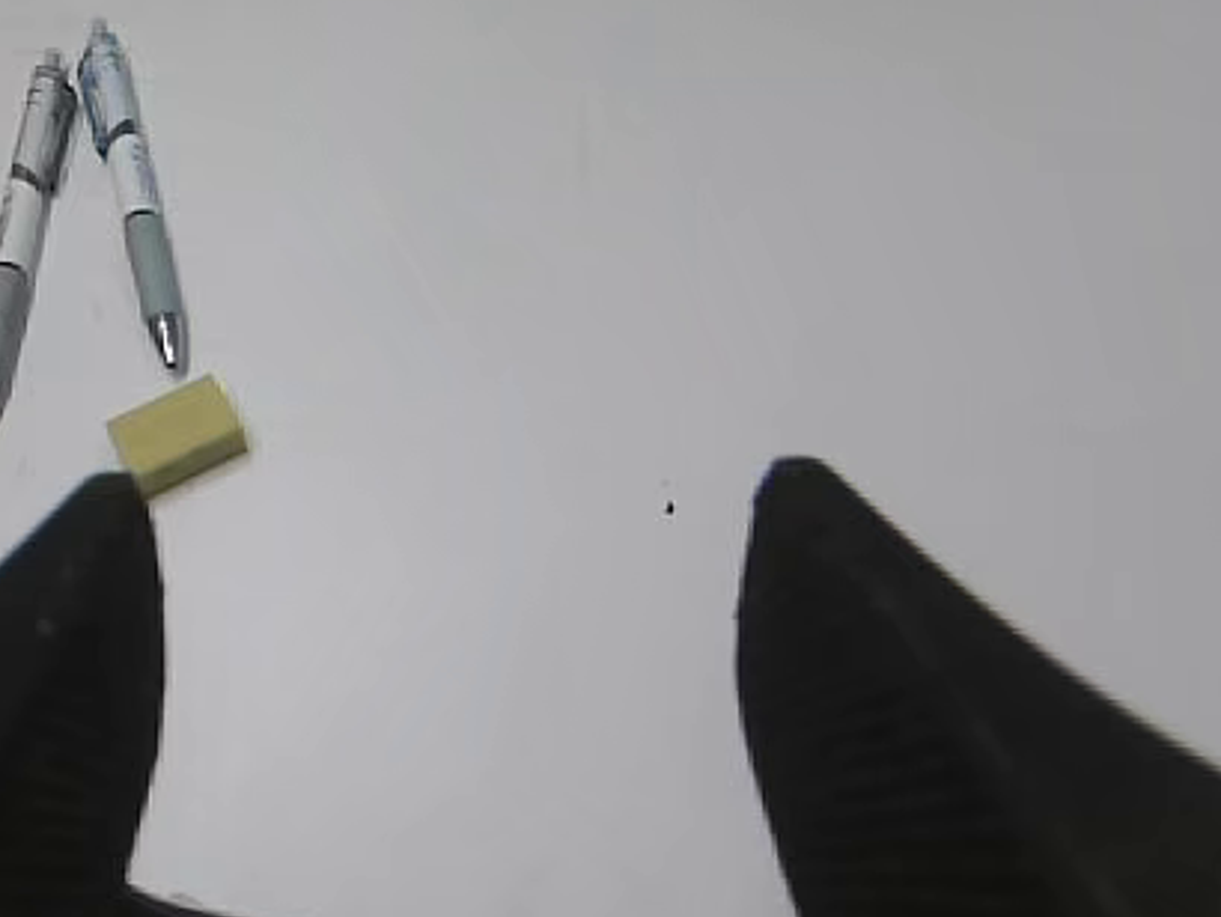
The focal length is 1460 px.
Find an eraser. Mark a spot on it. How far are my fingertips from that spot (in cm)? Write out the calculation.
Where the fingertips would meet: at (456, 586), depth ≈ 12.1 cm
Eraser: at (183, 436), depth ≈ 36.3 cm
Forward = object depth - fingertip depth = 36.3 - 12.1 = 24.2 cm
Right of the fingertips ≈ -7.0 cm
Down from the fingertips ≈ 1.3 cm
Total distance = √(forward² + right² + down²) = √(24.2² + (-7.0)² + 1.3²) = 25.2 cm
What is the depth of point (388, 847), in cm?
31.1
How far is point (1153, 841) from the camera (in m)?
0.070
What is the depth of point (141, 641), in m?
0.112
